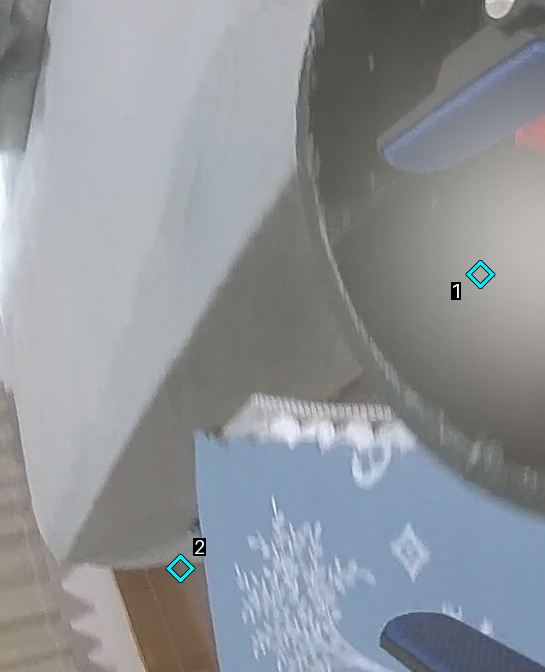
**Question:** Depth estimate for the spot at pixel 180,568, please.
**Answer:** around 196.4 centimetres

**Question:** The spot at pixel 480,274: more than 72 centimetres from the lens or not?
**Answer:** no

